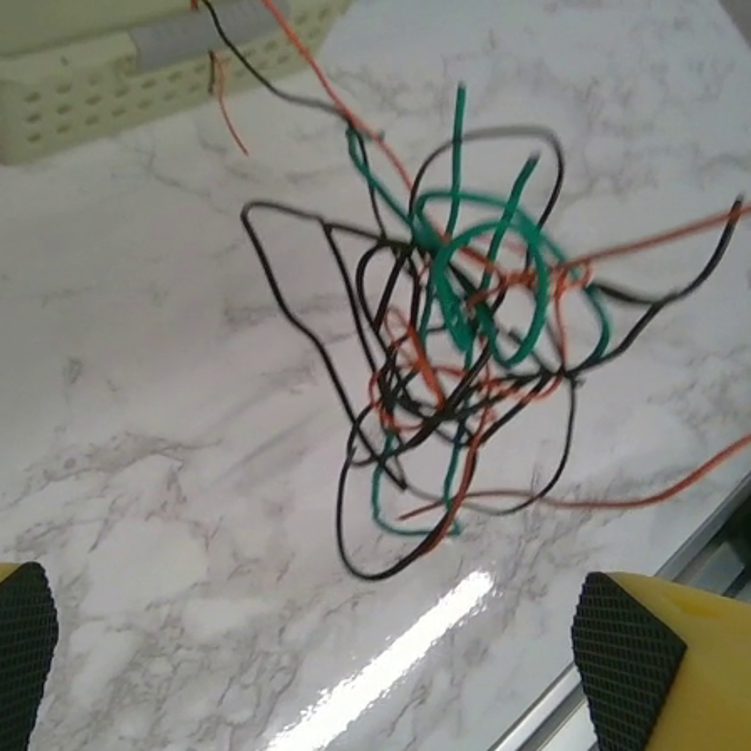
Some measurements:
Q: Horizontally, does moving the gripper right lead toward the pale green perforated plastic basket at [49, 74]? Answer in JSON.
A: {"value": false}
Q: Down or up — which way should the gripper shift in the frame to approach the pale green perforated plastic basket at [49, 74]? Answer in JSON.
A: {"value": "up"}
